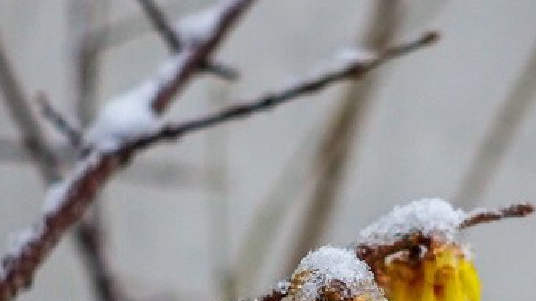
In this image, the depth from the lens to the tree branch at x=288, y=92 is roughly 0.261 meters.
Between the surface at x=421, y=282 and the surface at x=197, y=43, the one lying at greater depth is the surface at x=197, y=43.
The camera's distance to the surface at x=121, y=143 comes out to 0.265 meters.
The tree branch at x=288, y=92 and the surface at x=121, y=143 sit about 0.032 meters from each other.
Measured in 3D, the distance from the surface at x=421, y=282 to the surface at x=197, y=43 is 0.095 meters.
